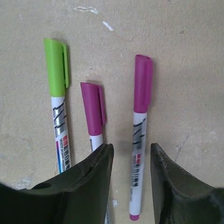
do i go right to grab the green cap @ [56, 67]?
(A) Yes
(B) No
B
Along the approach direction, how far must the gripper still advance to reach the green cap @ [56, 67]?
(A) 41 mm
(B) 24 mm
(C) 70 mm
A
